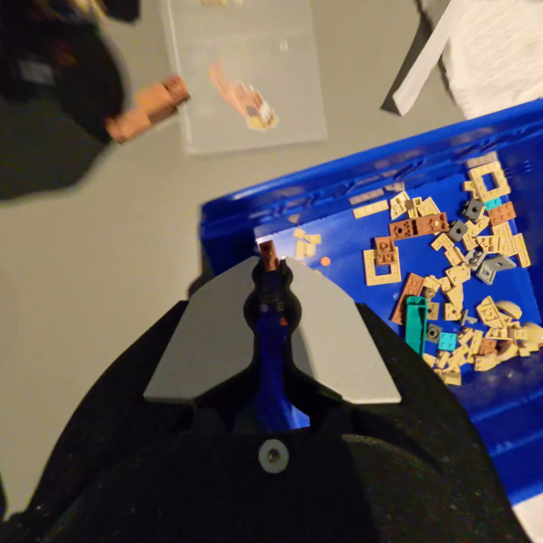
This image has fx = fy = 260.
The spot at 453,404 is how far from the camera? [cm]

Its depth is about 6.2 centimetres.

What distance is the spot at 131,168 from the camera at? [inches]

8.9 inches.

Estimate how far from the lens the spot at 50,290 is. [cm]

The camera is 22.2 centimetres from the spot at 50,290.

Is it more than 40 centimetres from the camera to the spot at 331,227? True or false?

false

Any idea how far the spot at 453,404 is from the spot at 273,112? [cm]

I'd say 24.4 centimetres.

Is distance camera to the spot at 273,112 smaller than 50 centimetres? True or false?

true

